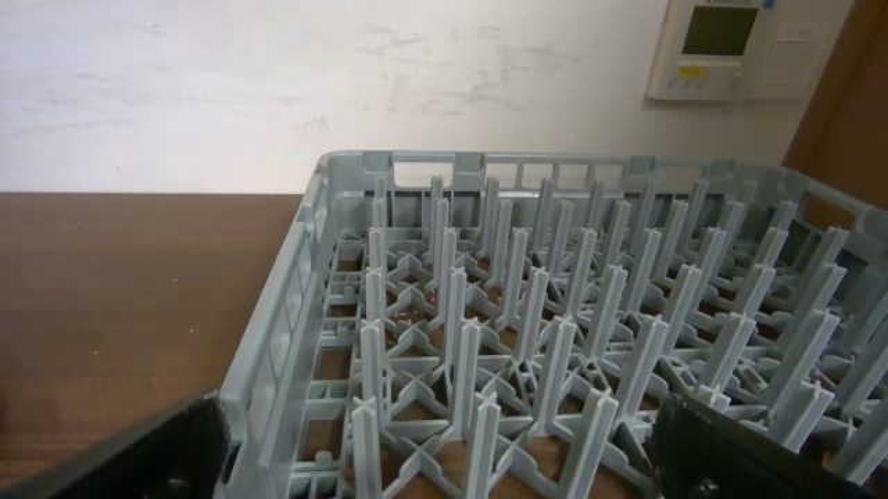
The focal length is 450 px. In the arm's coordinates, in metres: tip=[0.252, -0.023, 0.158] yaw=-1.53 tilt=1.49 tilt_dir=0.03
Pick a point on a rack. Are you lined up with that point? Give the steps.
Rack: at (555, 348)
Where the gripper would land if lowered vertically: below the image
Offset right in the image ≈ 0.069 m
Offset up in the image ≈ 0.131 m
Image right, in the arm's axes = (cos(yaw), sin(yaw)) = (cos(-1.53), sin(-1.53)) = (0.041, -0.999)
Image up, in the arm's axes = (-sin(yaw), cos(yaw)) = (0.999, 0.041)
Move = offset right * image right + offset up * image up = 0.069 * (0.041, -0.999) + 0.131 * (0.999, 0.041) = (0.134, -0.064) m
Goal = tip + move = (0.252, -0.023) + (0.134, -0.064) = (0.386, -0.087) m
Distance to move = sqrt(0.134^2 + (-0.064)^2) = 0.148 m
Lined up (within 0.02 m)? 0.148 >= 0.02, so no
